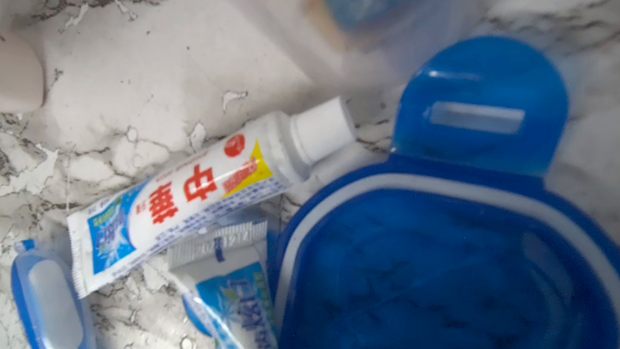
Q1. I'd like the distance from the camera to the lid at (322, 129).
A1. 9.1 cm

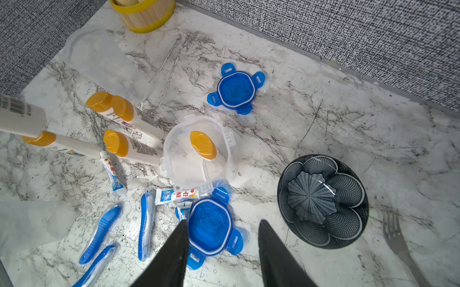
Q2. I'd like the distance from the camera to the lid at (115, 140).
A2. 23.0 cm

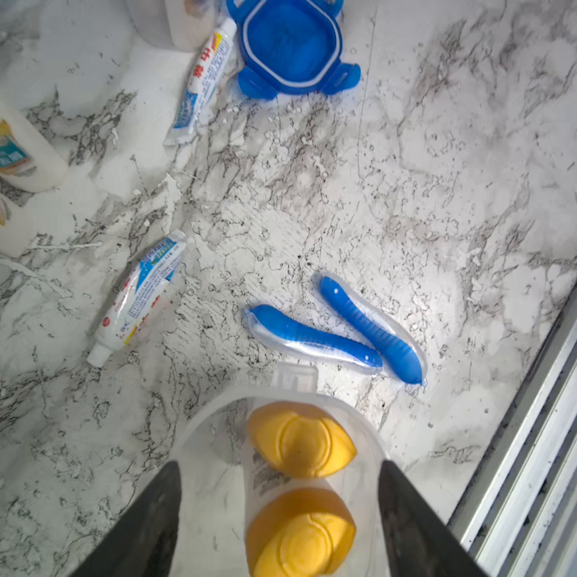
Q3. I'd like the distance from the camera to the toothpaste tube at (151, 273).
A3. 21.7 cm

